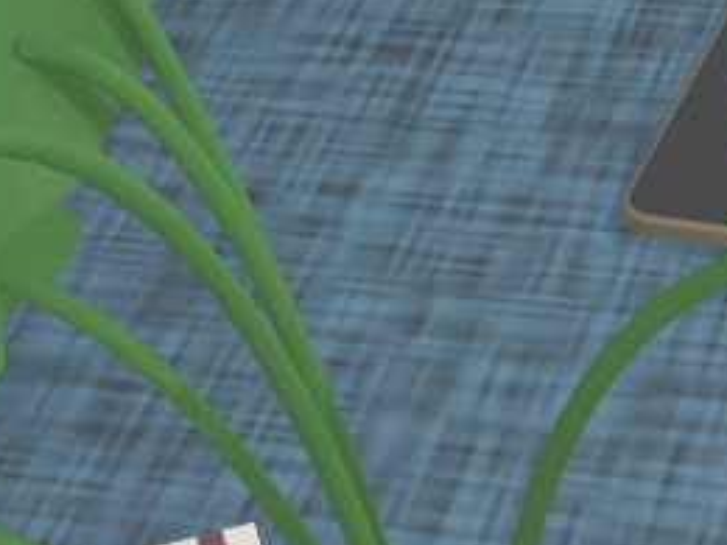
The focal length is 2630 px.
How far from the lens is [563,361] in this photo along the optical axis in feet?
2.474

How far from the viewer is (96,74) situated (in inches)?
13.81

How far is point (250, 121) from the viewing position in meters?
0.871

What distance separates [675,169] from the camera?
805 mm

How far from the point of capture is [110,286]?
2.659 ft
